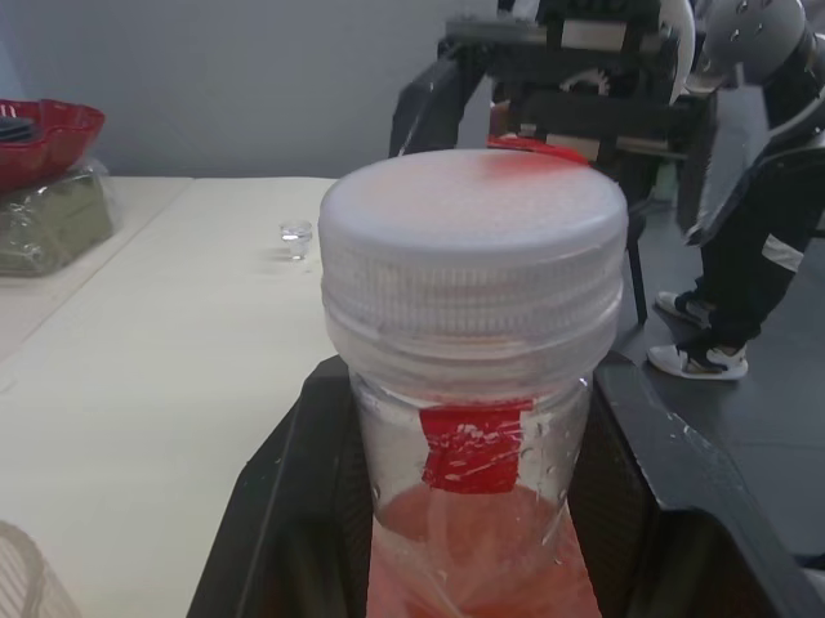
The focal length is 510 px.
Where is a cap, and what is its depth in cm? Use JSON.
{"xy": [491, 282], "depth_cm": 5.1}
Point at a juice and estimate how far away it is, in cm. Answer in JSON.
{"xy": [454, 556], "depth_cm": 7.5}
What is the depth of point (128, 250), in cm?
48.1
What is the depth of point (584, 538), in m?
0.073
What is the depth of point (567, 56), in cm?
16.3
